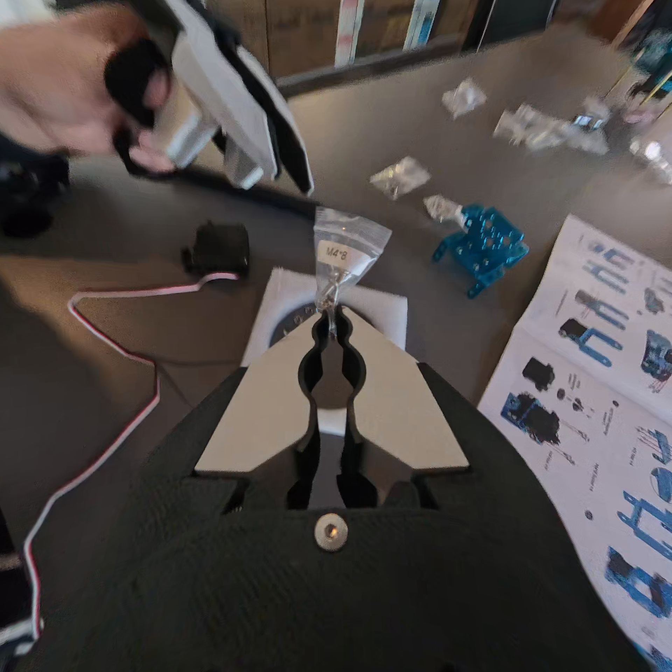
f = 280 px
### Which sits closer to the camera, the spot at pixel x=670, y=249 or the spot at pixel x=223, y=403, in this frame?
spot at pixel x=223, y=403

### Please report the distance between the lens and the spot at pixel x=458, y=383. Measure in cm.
22.6

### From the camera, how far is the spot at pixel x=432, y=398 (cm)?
8.3

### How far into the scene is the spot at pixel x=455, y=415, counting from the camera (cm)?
7.7

